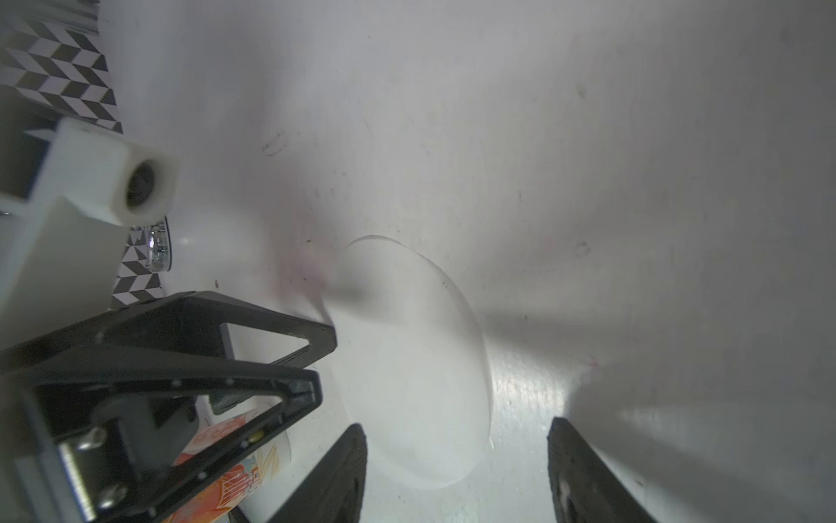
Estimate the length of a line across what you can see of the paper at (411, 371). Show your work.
Real size: about 11.5 cm
Edges: (380, 236), (439, 487)
Size in the image = sqrt((439 - 380)^2 + (487 - 236)^2) = 258 px
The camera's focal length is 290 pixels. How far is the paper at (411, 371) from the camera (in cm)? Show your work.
Distance = focal length * real size / size in the image = 290 * 11.5 / 258 = 12.9 cm
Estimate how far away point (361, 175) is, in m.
0.138
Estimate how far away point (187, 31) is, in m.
0.244
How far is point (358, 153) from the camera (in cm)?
13.6
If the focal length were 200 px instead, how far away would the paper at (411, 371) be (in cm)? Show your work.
Distance = focal length * real size / size in the image = 200 * 11.5 / 258 = 8.9 cm
